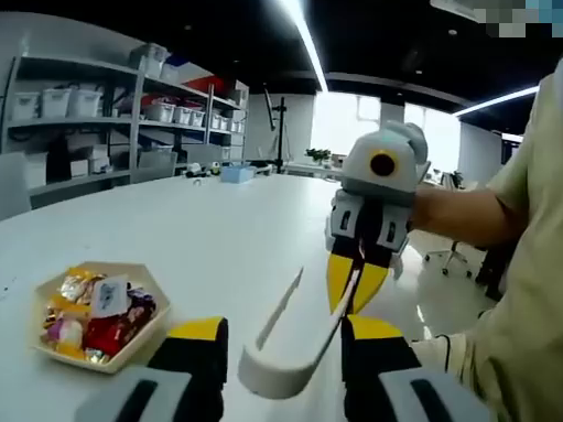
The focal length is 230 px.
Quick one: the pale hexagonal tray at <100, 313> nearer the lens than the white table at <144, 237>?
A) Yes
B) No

A

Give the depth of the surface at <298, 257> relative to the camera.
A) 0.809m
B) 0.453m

B

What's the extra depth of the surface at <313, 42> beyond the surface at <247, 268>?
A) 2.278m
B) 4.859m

A

